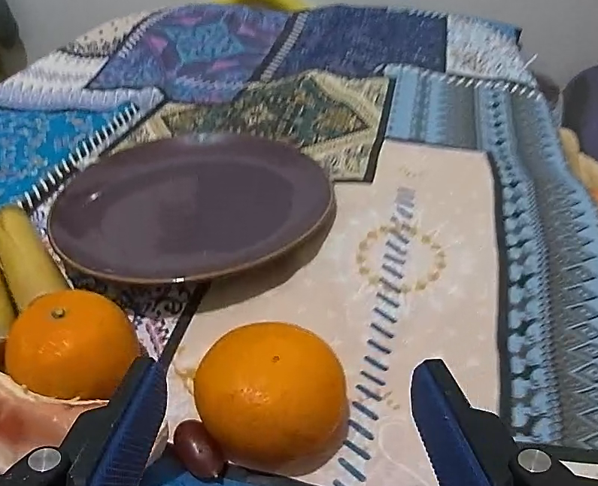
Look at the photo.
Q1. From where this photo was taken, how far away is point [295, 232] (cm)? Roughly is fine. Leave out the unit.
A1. 28

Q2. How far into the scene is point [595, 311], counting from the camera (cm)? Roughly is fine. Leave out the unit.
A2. 24

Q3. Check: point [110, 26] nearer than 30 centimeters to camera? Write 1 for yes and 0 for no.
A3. 0

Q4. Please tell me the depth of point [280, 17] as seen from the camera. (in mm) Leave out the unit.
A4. 617

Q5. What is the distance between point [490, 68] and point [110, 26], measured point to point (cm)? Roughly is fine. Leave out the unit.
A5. 51

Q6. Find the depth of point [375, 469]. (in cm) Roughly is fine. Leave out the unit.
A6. 18

